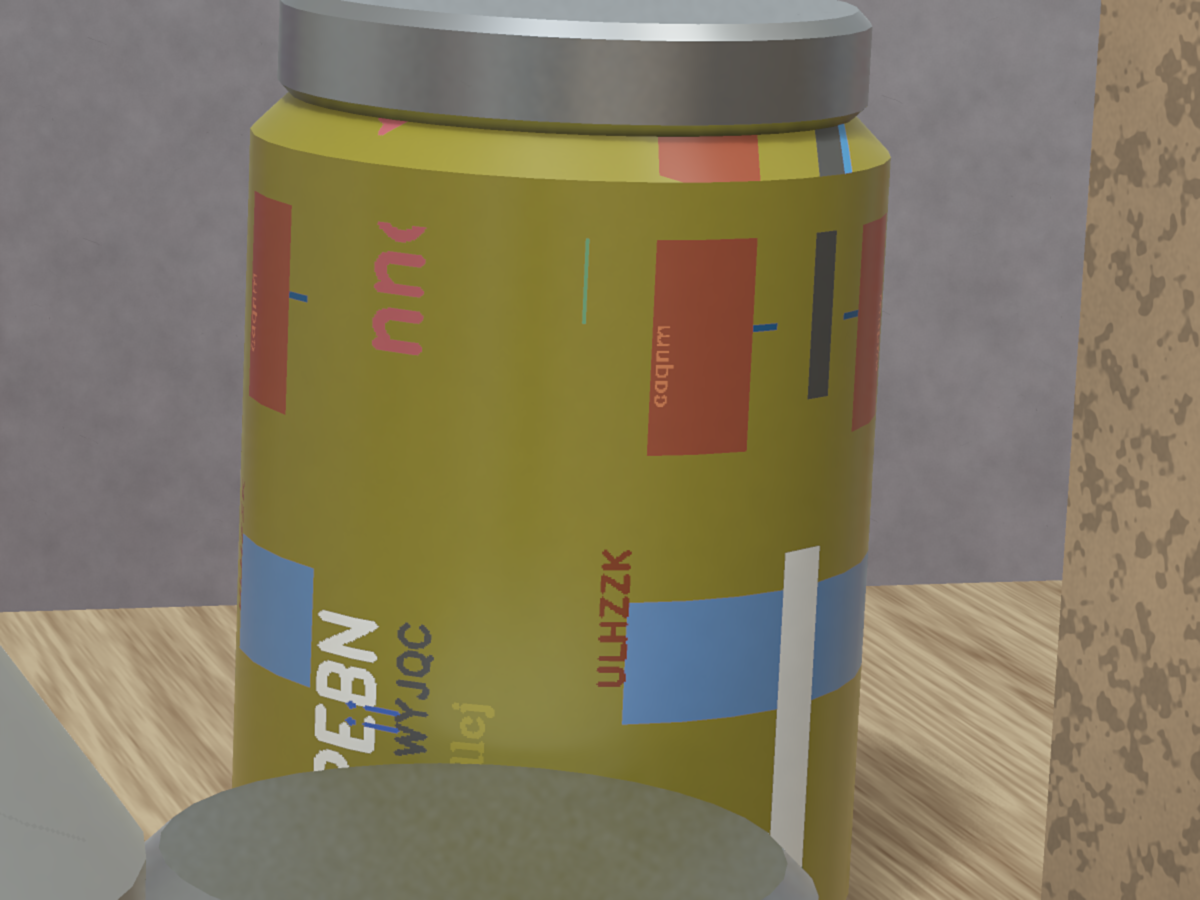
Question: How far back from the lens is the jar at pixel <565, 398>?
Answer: 53.6 centimeters.

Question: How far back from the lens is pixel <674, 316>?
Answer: 53.6 centimeters.

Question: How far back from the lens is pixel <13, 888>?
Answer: 24.7 centimeters.

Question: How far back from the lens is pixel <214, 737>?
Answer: 68.2 centimeters.

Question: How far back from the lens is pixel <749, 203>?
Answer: 53.8 centimeters.

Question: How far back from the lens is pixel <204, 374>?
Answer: 387.1 centimeters.

